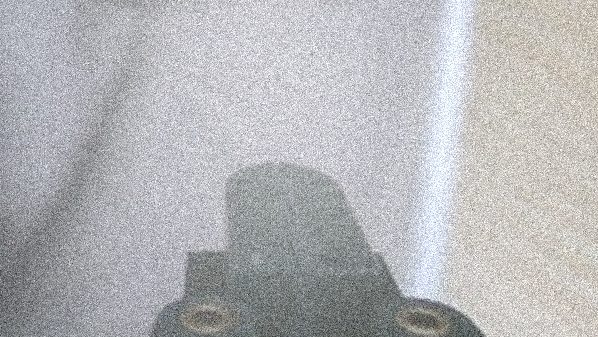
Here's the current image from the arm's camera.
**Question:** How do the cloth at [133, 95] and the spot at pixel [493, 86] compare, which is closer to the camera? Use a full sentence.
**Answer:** Of the cloth at [133, 95] and the spot at pixel [493, 86], the lower depth value goes to the cloth at [133, 95].

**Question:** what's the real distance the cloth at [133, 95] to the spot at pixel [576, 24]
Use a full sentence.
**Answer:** The direct distance between the cloth at [133, 95] and the spot at pixel [576, 24] works out to 198 mm.

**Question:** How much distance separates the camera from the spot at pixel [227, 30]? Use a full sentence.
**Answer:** The z-distance from the camera to the spot at pixel [227, 30] is 250 mm.

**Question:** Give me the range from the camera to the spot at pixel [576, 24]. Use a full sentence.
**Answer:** The depth at the spot at pixel [576, 24] is 299 mm.

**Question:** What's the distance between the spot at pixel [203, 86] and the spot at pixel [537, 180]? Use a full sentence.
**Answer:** The spot at pixel [203, 86] and the spot at pixel [537, 180] sit about 132 mm from each other.

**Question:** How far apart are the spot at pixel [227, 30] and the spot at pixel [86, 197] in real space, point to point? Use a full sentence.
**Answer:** The Euclidean distance from the spot at pixel [227, 30] to the spot at pixel [86, 197] measures 88 mm.

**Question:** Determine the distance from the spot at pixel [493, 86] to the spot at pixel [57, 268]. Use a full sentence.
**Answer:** The distance from the spot at pixel [493, 86] to the spot at pixel [57, 268] is 188 mm.

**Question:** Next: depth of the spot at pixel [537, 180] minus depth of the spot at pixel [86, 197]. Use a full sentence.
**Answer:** Behind the spot at pixel [86, 197], at a greater camera distance, sits the spot at pixel [537, 180], by 47 mm.

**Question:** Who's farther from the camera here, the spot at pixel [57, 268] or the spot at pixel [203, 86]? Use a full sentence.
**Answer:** From the camera's viewpoint, the farther of the spot at pixel [57, 268] and the spot at pixel [203, 86] is the spot at pixel [203, 86].

